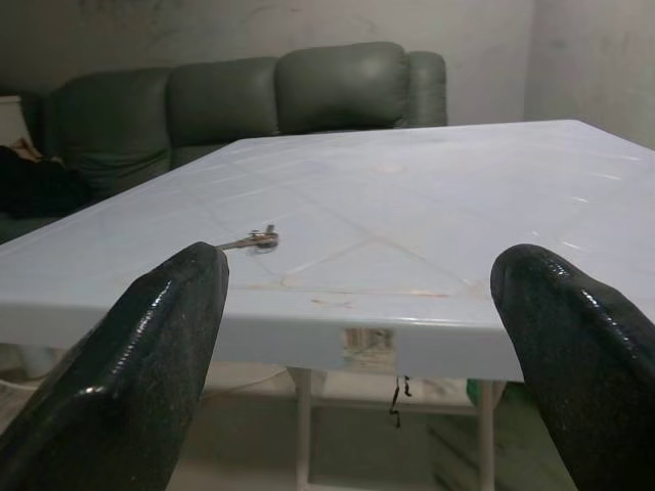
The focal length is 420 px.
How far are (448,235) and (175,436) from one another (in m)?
0.318

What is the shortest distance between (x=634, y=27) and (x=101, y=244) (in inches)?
51.48

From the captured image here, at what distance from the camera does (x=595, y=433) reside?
66 mm

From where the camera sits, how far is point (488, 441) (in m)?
0.717

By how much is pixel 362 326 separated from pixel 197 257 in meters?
0.172

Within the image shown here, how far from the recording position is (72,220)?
497mm

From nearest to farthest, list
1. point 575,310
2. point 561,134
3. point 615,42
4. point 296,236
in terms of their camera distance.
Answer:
1. point 575,310
2. point 296,236
3. point 561,134
4. point 615,42

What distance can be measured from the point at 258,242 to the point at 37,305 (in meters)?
0.169

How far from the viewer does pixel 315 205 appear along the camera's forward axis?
474 mm

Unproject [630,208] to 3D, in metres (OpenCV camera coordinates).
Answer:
(0.283, -0.026, 0.388)

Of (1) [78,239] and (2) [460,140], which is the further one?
(2) [460,140]

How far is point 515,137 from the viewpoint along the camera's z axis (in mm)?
756

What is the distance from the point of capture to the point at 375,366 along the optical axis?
0.815 feet

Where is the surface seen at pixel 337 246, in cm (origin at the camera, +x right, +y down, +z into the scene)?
(0.8, 0.8, 35.6)

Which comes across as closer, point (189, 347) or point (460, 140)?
point (189, 347)

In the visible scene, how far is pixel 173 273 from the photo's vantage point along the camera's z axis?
3.06 inches

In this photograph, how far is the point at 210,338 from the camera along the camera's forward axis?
89mm

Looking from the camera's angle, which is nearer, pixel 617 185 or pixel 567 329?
pixel 567 329

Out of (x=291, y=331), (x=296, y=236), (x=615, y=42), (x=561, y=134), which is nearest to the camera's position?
(x=291, y=331)

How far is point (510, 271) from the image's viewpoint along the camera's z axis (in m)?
0.094

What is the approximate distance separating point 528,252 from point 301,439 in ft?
2.561

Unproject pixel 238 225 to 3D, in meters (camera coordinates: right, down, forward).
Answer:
(-0.091, -0.011, 0.428)
